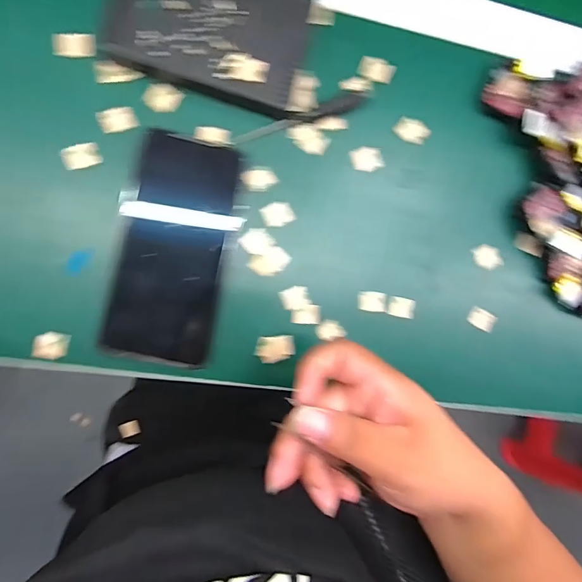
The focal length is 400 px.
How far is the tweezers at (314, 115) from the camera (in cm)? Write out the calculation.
Edges: (237, 145), (362, 92)
Actual span across the view ≈ 10.4 cm
Span in the image = sqrt((362 - 237)^2 + (145 - 92)^2) = 136 px
Distance = focal length * actual span / span in the image = 400 * 10.4 / 136 = 30.6 cm
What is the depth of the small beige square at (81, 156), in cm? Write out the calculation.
Edges: (62, 163), (99, 150)
Actual span across the view ≈ 2.8 cm
Span in the image = sqrt((99 - 62)^2 + (163 - 150)^2) = 39 px
Distance = focal length * actual span / span in the image = 400 * 2.8 / 39 = 28.7 cm
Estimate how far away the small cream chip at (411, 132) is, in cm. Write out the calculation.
Edges: (397, 121), (426, 140)
Actual span across the view ≈ 2.7 cm
Span in the image = sqrt((426 - 397)^2 + (140 - 121)^2) = 35 px
Distance = focal length * actual span / span in the image = 400 * 2.7 / 35 = 30.9 cm
